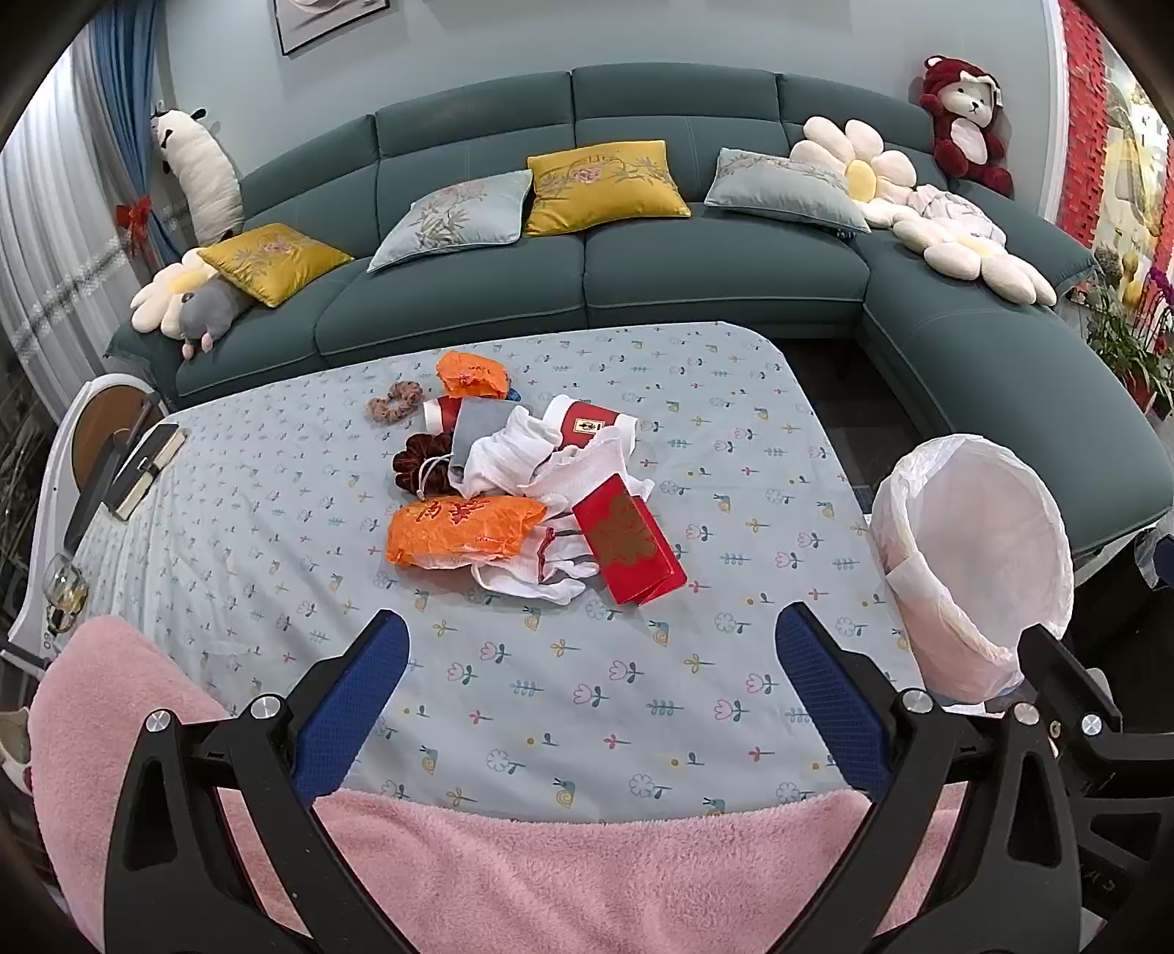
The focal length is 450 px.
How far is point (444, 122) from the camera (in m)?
1.13
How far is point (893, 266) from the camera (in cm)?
81.9
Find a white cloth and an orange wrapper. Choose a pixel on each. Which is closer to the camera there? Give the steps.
White cloth: at (503, 461), depth ≈ 38.9 cm
Orange wrapper: at (446, 531), depth ≈ 35.1 cm
Depths: 35.1 < 38.9
Answer: orange wrapper
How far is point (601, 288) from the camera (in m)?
0.93
